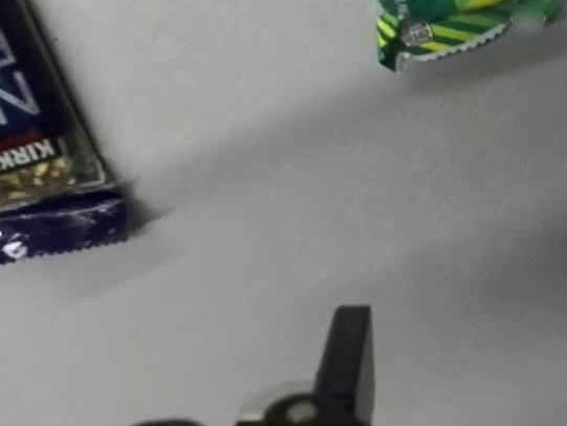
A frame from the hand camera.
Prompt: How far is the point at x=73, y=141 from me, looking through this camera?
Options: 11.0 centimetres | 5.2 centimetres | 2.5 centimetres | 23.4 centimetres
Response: 23.4 centimetres

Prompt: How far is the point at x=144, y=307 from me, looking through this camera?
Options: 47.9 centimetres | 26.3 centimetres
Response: 26.3 centimetres

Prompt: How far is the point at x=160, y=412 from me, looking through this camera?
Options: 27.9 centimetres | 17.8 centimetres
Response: 27.9 centimetres

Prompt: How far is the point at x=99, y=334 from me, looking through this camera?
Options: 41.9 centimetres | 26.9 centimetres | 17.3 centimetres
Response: 26.9 centimetres

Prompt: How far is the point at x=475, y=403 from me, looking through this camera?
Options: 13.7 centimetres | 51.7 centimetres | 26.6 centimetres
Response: 26.6 centimetres

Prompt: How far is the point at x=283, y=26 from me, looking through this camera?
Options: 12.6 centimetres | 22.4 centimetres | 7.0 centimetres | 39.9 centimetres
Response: 22.4 centimetres

